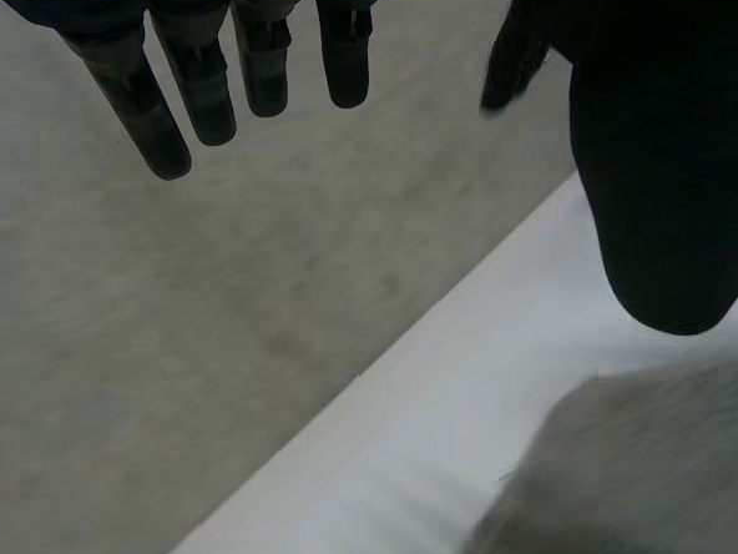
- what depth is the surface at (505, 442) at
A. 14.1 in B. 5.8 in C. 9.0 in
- A.
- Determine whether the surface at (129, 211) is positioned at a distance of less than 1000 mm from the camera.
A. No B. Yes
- B.
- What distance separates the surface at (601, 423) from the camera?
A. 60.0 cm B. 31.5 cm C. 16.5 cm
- B.
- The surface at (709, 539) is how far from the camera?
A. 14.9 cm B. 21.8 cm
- B.
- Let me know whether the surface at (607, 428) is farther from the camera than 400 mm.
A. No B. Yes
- A.
